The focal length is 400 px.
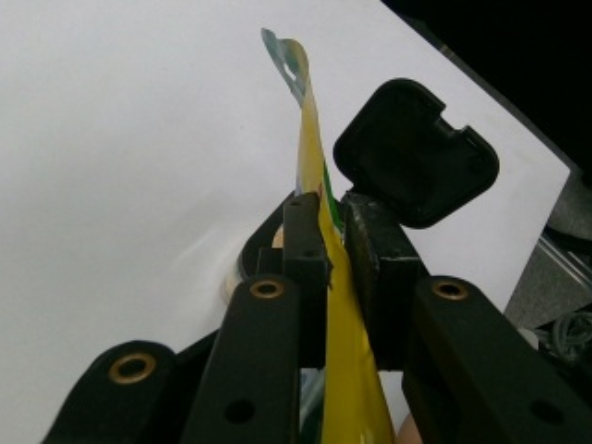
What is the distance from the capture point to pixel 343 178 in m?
0.352

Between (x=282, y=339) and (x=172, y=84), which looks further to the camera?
(x=172, y=84)

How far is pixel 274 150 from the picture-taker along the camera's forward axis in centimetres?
34.0

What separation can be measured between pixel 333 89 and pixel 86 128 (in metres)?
0.219

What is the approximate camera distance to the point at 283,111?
35.7cm

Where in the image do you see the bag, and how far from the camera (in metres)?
(348, 369), 0.077 metres

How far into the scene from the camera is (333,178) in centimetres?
35.0

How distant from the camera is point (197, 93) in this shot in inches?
13.21

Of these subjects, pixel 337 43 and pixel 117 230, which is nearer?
pixel 117 230

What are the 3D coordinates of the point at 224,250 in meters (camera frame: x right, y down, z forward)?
(-0.052, 0.021, 0.296)

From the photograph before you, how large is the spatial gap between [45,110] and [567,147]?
1.359 meters

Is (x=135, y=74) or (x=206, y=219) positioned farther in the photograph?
(x=135, y=74)

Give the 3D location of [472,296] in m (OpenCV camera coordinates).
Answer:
(0.032, 0.013, 0.072)

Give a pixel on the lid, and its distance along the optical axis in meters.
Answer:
[413, 154], 0.207 meters

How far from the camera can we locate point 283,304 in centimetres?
7.0

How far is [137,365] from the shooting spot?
61 mm

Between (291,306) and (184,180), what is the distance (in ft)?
0.833

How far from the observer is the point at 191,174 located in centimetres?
30.8

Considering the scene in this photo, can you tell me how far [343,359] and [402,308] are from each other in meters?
0.016
